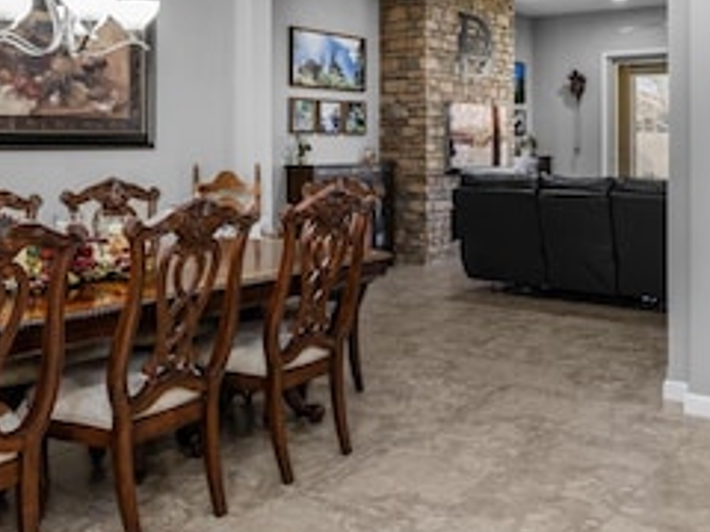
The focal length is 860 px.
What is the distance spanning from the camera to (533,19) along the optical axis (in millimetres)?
10331

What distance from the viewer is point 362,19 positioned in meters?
7.72

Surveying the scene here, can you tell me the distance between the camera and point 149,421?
2617 mm

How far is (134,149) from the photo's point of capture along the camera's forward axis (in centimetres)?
488

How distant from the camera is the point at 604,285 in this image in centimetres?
569

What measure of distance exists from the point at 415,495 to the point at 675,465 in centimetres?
96

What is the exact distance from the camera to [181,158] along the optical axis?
512cm

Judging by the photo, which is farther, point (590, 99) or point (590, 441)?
point (590, 99)

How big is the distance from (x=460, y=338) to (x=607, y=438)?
170 centimetres

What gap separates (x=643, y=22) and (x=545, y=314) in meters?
5.61

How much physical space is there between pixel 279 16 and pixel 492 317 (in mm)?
3145

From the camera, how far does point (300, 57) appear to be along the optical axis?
7.10 meters

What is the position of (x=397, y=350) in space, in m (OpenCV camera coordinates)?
(0.25, 0.44, 4.75)

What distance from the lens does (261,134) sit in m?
5.37

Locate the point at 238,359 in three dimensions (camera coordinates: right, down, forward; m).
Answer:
(-0.39, 0.30, 3.04)

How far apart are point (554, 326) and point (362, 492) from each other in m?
2.63

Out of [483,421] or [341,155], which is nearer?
[483,421]

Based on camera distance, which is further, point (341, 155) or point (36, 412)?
point (341, 155)

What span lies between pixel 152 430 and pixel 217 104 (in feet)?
9.91

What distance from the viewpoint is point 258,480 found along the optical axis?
3.05 meters

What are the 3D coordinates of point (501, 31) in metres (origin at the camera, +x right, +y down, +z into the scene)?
(1.58, -2.52, 8.79)

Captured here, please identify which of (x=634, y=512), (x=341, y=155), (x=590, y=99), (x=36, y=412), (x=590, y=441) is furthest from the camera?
(x=590, y=99)

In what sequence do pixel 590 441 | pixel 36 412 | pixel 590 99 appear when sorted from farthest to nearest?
pixel 590 99, pixel 590 441, pixel 36 412
